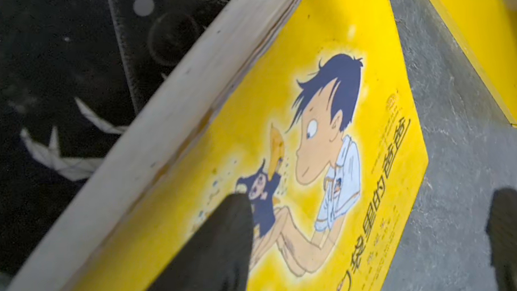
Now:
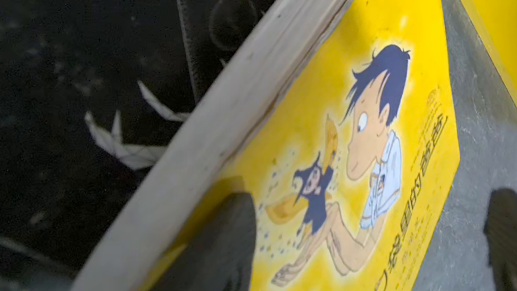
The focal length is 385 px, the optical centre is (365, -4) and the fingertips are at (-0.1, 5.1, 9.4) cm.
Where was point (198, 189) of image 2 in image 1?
[129, 198]
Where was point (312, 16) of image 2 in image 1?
[249, 31]
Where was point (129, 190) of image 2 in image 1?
[66, 200]
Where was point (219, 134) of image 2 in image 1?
[152, 146]
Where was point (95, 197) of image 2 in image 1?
[31, 208]
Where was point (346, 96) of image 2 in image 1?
[292, 105]
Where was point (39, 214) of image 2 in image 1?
out of view
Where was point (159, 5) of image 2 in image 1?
[94, 26]
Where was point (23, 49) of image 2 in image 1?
out of view
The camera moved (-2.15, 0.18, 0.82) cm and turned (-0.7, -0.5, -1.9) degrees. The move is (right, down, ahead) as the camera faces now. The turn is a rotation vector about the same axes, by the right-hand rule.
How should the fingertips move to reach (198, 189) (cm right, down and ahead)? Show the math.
Match in image 1: (129, 198)
Lens distortion: small
With the camera's turn undone = (129, 198) rotated by (0.7, 0.5, 1.9) degrees = (129, 183)
Parallax in x = 129 − 198 = -69 px
Pixels from centre = 129 − 365 = -236 px
Depth = (focal length × move right − pixels from centre × move ahead) ÷ parallax = (385 × (-2.15) − (-236) × 0.82) ÷ (-69) = (-827.75 − (-193.52)) ÷ (-69) = -634.23 ÷ (-69) = 9.2 cm
Right of the camera ≈ -4.0 cm
Down from the camera ≈ 4.3 cm
Offset = (right, down, depth) − fingertips = (-4.0, 4.3, 9.2) − (-0.1, 5.1, 9.4) = (-3.9, -0.8, -0.2) cm
Between the fingers? maybe
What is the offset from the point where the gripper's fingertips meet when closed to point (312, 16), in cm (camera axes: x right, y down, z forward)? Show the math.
Match in image 1: (249, 31)
Lens distortion: small
With the camera's turn undone = (249, 31) rotated by (0.7, 0.5, 1.9) degrees = (252, 22)
Parallax in x = 252 − 312 = -60 px
Pixels from centre = 252 − 365 = -113 px
Depth = (focal length × move right − pixels from centre × move ahead) ÷ parallax = (385 × (-2.15) − (-113) × 0.82) ÷ (-60) = (-827.75 − (-92.66)) ÷ (-60) = -735.09 ÷ (-60) = 12.3 cm
Right of the camera = (x − centre x) × depth ÷ focal length = (312 − 365) × 12.3 ÷ 385 = -1.7 cm
Down from the camera = (y − centre y) × depth ÷ focal length = (16 − (-4)) × 12.3 ÷ 385 = 0.6 cm
Offset = (right, down, depth) − fingertips = (-1.7, 0.6, 12.3) − (-0.1, 5.1, 9.4) = (-1.6, -4.5, 2.9) cm
Between the fingers? no
